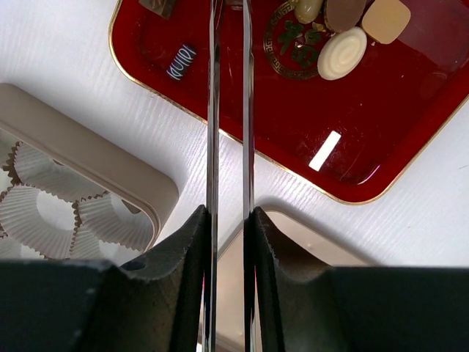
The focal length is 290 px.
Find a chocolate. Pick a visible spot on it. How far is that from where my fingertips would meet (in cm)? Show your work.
Where the fingertips would meet: pixel (230, 210), depth ≈ 14.9 cm
Chocolate: pixel (342, 14), depth ≈ 18.6 cm
Forward = object depth - fingertip depth = 18.6 - 14.9 = 3.7 cm
Right of the fingertips ≈ 7.3 cm
Down from the fingertips ≈ -12.4 cm
Distance = sqrt(forward^2 + right^2 + down^2) = sqrt(3.7^2 + 7.3^2 + (-12.4)^2) = 14.9 cm
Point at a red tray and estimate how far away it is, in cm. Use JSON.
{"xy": [385, 109], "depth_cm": 22.1}
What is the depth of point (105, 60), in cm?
22.3
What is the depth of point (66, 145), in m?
0.209
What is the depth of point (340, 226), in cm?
26.3
